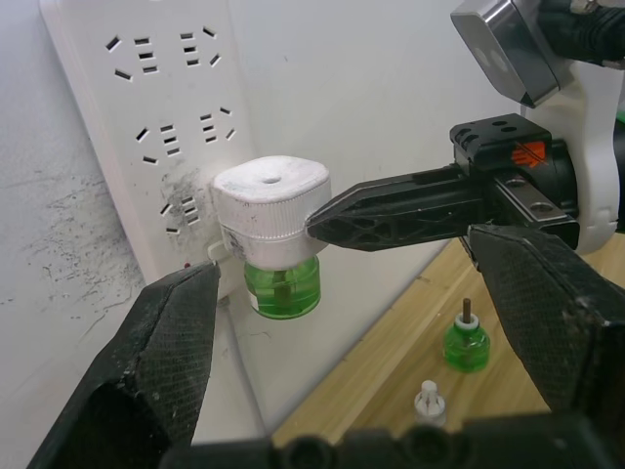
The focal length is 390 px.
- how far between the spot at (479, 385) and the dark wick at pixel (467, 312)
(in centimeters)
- 7.5 cm.
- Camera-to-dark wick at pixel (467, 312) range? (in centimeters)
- 40.1 cm.
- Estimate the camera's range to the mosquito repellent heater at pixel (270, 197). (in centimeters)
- 16.9 cm.
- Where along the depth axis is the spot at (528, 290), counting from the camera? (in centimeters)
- 7.7 cm.
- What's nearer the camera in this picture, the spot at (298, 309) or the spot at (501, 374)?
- The spot at (298, 309).
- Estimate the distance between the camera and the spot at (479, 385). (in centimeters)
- 35.6 cm.
